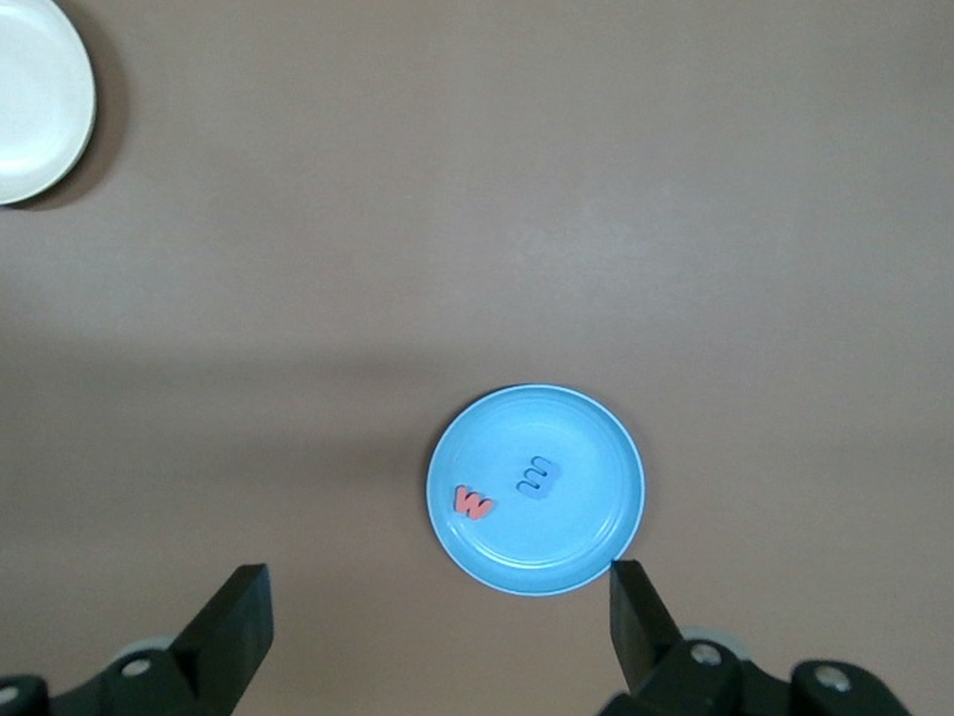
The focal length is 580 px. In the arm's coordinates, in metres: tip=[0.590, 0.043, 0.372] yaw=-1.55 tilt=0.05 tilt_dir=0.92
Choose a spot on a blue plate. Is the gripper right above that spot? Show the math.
Blue plate: pixel (596, 448)
Spot straight below the gripper: (479, 389)
Error right in the image ≈ 0.108 m
Error up in the image ≈ -0.055 m
Image right, in the arm's axes = (cos(yaw), sin(yaw)) = (cos(-1.55), sin(-1.55)) = (0.021, -1.000)
Image up, in the arm's axes = (-sin(yaw), cos(yaw)) = (1.000, 0.021)
Move = error right · image right + error up · image up = 0.108 · (0.021, -1.000) + (-0.055) · (1.000, 0.021) = (-0.053, -0.109) m
New position = tip + move = (0.590, 0.043) + (-0.053, -0.109) = (0.537, -0.066) m
Distance to move = √((-0.053)² + (-0.109)²) = 0.121 m
Lined up (within 0.02 m)? 0.121 ≥ 0.02, so no
